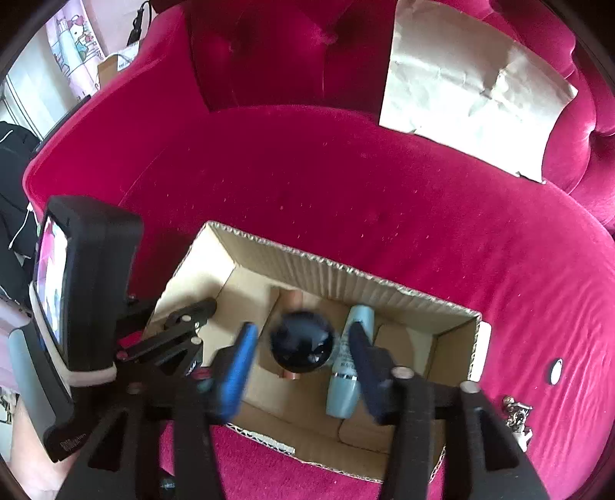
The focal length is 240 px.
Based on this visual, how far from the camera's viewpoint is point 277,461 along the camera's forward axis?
151mm

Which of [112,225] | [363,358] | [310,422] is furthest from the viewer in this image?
[310,422]

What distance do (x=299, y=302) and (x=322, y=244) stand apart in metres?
0.06

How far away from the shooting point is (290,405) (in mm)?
167

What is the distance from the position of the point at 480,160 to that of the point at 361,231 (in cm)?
24.3

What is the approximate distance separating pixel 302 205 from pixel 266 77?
30.4 centimetres

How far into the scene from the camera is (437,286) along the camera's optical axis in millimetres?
198

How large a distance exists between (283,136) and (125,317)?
0.995 feet

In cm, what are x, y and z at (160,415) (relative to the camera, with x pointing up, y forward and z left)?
(-5.0, 5.6, 4.8)

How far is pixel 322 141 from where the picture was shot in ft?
0.96

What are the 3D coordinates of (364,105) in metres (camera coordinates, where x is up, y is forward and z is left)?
(0.271, 0.328, -0.102)

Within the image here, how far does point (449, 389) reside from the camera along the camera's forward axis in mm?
66

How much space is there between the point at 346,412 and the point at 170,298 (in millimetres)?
153

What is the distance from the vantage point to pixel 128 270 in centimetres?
7.0

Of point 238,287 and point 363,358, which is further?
point 238,287

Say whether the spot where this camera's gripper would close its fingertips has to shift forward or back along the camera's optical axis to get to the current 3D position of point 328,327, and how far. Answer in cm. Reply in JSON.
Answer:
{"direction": "forward", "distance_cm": 2.4}

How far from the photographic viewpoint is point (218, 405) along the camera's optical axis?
2.36 inches

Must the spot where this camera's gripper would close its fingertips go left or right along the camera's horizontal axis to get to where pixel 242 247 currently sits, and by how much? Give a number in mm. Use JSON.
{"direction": "left", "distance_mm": 49}

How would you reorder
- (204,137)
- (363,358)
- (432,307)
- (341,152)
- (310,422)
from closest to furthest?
(363,358) → (432,307) → (310,422) → (341,152) → (204,137)

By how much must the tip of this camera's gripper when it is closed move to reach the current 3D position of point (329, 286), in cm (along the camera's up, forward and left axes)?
(2.1, 4.4, -1.7)

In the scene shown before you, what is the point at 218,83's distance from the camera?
36.2cm

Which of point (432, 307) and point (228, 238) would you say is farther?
point (228, 238)

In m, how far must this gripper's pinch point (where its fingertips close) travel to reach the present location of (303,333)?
0.02

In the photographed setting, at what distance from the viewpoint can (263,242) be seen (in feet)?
0.51

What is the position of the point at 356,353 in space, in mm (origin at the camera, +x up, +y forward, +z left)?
(-38, 96, -22)

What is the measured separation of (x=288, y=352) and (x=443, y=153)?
12.54 inches

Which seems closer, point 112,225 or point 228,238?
point 112,225
